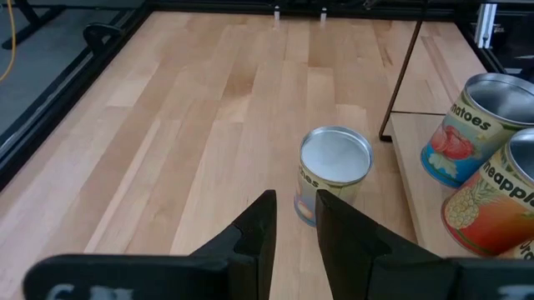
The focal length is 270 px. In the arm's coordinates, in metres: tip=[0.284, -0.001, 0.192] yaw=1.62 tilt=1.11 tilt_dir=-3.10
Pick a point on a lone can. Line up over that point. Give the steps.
Lone can: pixel (334, 173)
Spot straight below the gripper: below the image
Gap right in the image ≈ 0.047 m
Gap up in the image ≈ 0.090 m
Image right, in the arm's axes = (cos(yaw), sin(yaw)) = (cos(1.62), sin(1.62)) = (-0.049, 0.999)
Image up, in the arm's axes = (-sin(yaw), cos(yaw)) = (-0.999, -0.049)
Move = gap right × image right + gap up × image up = 0.047 × (-0.049, 0.999) + 0.090 × (-0.999, -0.049) = (-0.092, 0.043) m
Goal = tip + move = (0.284, -0.001) + (-0.092, 0.043) = (0.192, 0.042) m
Length of the move = √((-0.092)² + 0.043²) = 0.102 m
Lined up before moving (within 0.02 m)? 0.102 ≥ 0.02, so no
